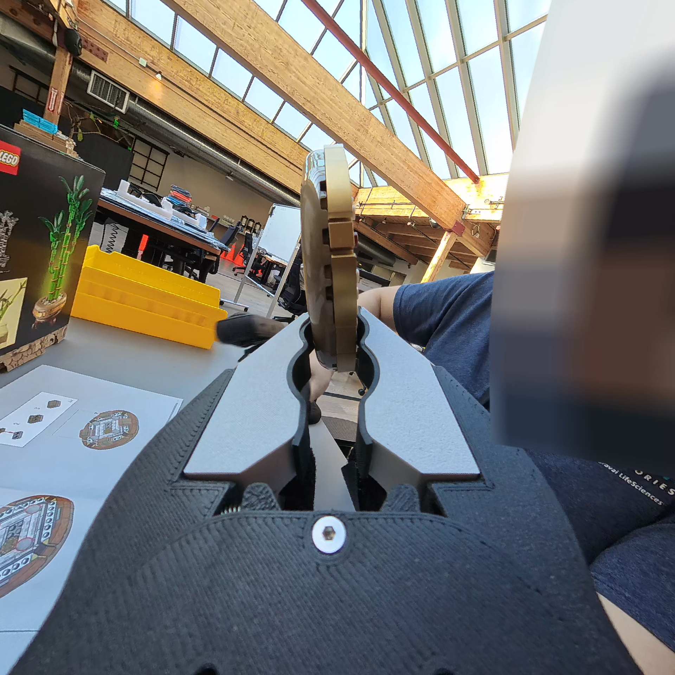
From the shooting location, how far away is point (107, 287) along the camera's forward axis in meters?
0.519

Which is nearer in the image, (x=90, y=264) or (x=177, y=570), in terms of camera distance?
(x=177, y=570)

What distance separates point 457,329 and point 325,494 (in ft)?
1.032

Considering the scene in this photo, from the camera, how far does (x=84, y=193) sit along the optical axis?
14.51 inches

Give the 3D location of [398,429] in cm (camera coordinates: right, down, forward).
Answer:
(1.6, 2.4, 7.4)

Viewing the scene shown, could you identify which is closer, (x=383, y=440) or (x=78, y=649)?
(x=78, y=649)

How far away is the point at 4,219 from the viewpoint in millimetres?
270

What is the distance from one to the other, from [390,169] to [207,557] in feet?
18.489

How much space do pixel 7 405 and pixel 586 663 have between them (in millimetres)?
464

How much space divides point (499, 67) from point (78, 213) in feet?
20.702

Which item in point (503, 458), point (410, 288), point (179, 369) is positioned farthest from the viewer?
point (410, 288)

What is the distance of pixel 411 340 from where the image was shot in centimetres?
56.4

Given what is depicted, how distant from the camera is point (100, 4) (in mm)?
4865

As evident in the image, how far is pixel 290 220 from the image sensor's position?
3.266m

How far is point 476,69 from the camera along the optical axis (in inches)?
182.62

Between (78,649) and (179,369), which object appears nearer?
(78,649)

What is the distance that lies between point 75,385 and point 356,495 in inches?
16.02

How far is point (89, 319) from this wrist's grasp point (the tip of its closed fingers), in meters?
0.597

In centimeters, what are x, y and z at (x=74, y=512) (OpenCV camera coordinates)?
(-20.6, 13.7, 22.2)

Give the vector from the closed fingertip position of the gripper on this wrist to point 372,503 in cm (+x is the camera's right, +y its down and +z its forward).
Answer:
(5.1, 25.1, 25.2)

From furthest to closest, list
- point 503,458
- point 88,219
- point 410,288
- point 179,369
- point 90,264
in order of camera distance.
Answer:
1. point 90,264
2. point 410,288
3. point 179,369
4. point 88,219
5. point 503,458

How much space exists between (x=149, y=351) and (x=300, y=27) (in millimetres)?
6617

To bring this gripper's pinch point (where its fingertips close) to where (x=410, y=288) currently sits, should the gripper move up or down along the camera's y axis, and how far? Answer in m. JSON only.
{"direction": "up", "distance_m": 0.085}

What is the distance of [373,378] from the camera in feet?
0.304

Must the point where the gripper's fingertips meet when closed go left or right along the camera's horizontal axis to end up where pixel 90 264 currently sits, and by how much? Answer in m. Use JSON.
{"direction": "left", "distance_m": 0.558}

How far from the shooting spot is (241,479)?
0.208 ft

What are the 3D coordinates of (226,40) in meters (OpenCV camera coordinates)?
(-1.306, -3.490, 3.325)
